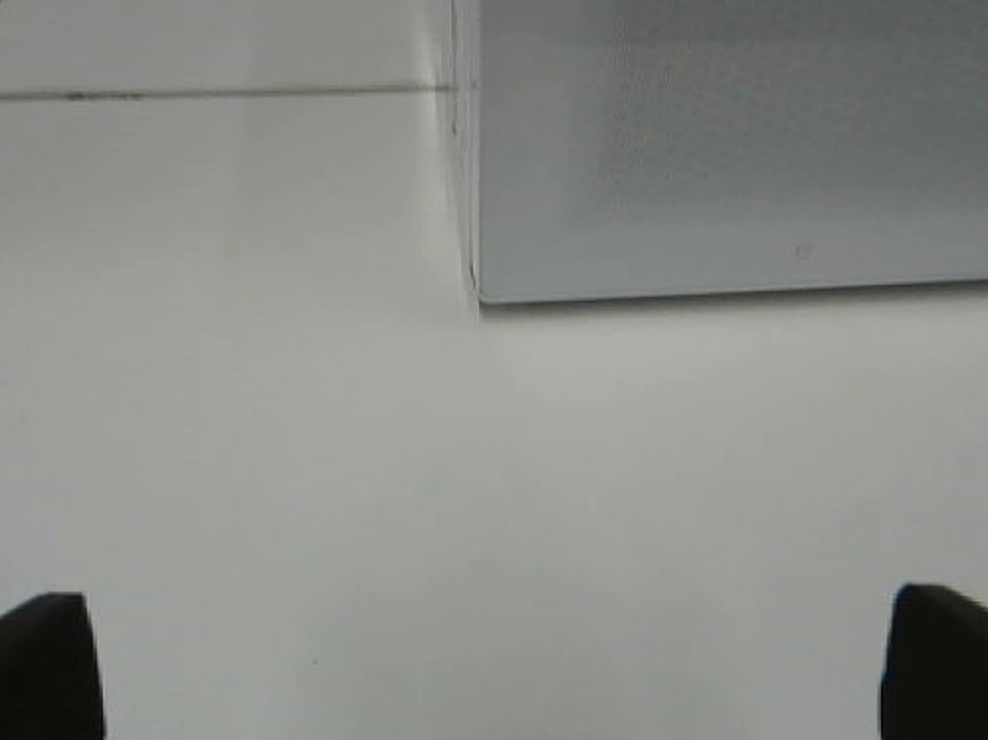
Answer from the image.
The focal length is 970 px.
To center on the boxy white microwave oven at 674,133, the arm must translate right.
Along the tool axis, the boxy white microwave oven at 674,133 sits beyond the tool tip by 36 centimeters.
